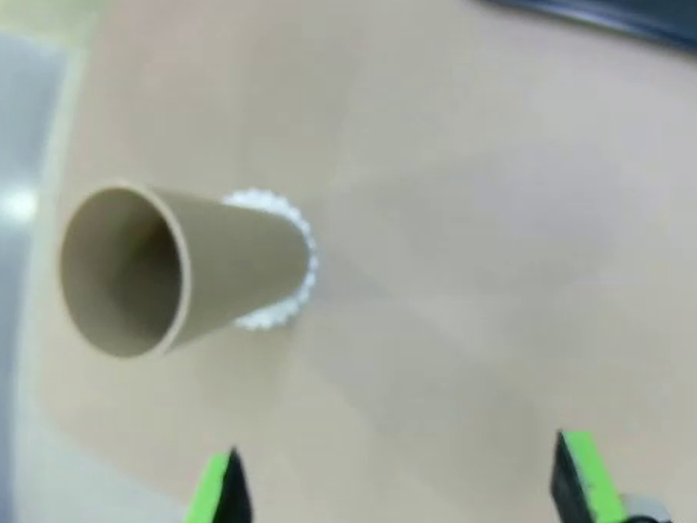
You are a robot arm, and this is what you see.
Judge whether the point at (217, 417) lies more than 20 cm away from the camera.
yes

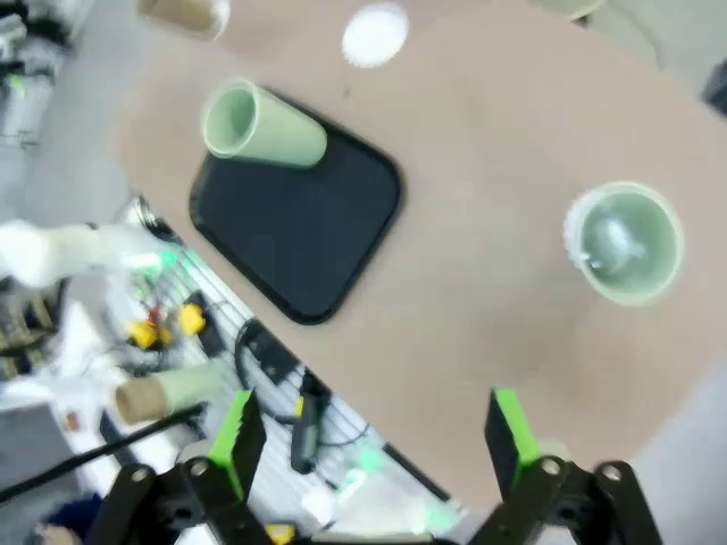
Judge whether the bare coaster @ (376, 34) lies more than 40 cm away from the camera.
yes

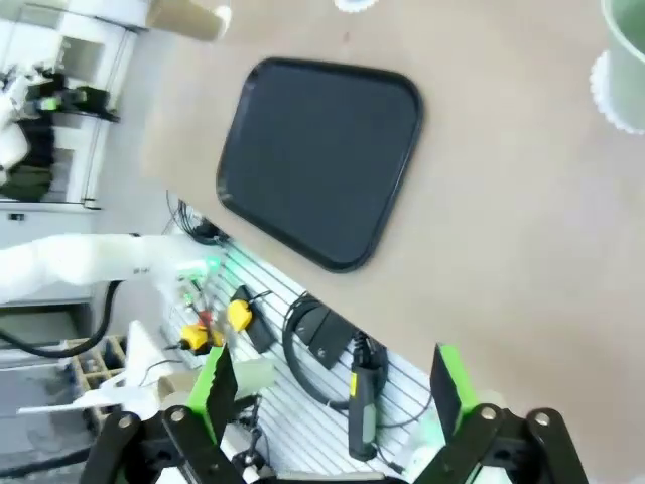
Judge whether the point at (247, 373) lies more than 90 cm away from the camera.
no

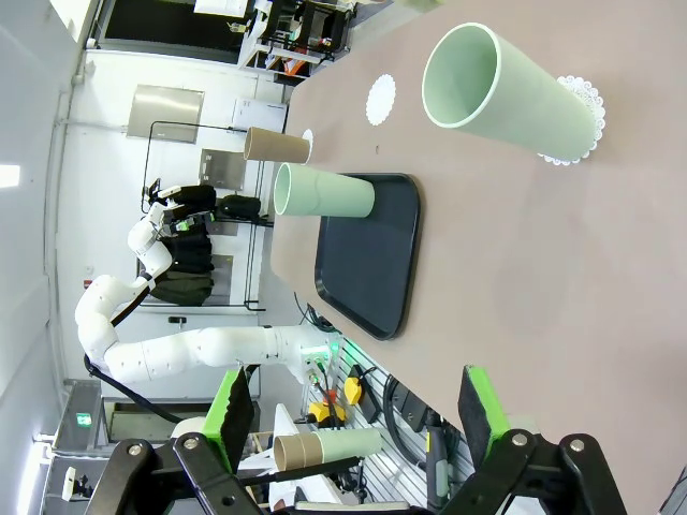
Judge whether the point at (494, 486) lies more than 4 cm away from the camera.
yes

